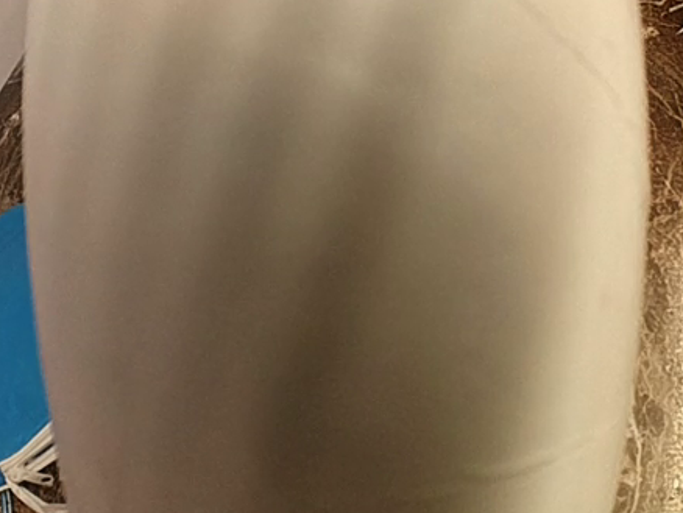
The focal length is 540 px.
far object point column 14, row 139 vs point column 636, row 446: point column 14, row 139
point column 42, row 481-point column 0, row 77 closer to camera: point column 42, row 481
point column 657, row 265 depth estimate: 232 millimeters
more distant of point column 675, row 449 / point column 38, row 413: point column 38, row 413
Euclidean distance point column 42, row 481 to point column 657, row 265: 372 millimeters
